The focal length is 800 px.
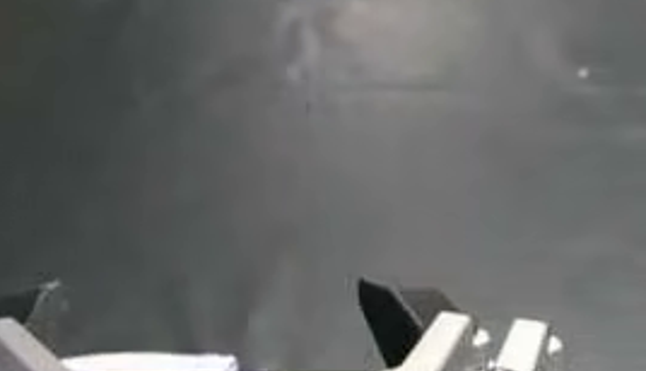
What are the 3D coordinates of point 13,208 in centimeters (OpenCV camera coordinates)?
(-14.2, 1.1, 34.8)

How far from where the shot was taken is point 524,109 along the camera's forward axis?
417mm

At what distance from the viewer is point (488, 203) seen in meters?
0.367

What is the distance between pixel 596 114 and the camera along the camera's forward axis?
1.365 feet

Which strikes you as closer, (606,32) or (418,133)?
(418,133)

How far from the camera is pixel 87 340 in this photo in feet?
0.982

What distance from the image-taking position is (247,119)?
403 millimetres

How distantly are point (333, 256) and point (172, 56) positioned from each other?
0.169 meters

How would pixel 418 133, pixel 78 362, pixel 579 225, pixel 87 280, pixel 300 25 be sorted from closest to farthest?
pixel 78 362
pixel 87 280
pixel 579 225
pixel 418 133
pixel 300 25

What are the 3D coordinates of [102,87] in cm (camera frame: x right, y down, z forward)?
(-12.0, -5.3, 41.8)

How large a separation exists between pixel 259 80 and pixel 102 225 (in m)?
0.128

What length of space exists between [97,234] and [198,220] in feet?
0.148

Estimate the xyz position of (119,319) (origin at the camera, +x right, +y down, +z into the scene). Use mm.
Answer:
(-80, 53, 308)

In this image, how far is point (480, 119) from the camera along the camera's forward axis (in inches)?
16.18

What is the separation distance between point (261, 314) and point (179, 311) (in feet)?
0.105

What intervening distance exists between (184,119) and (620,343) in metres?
0.215

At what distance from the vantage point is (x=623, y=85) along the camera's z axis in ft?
1.429

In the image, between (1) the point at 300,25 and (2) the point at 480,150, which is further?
(1) the point at 300,25

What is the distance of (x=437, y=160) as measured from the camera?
15.23 inches

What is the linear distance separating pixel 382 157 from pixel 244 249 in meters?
0.087

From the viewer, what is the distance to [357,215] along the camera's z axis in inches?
14.06

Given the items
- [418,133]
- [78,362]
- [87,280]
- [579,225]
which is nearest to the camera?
[78,362]
